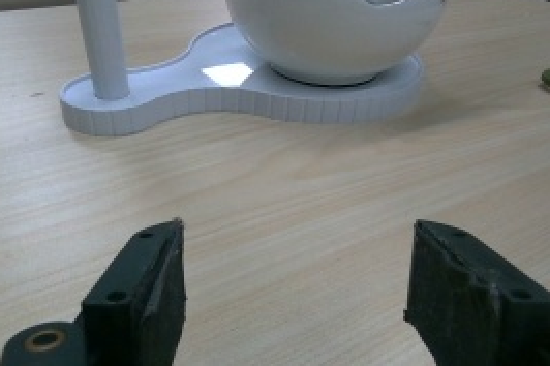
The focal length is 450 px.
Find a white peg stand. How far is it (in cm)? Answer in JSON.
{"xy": [218, 79], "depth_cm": 27.9}
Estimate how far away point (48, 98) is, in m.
0.279
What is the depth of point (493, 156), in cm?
25.4
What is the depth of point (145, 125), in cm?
25.4
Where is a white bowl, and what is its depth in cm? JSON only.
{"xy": [327, 38], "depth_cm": 23.9}
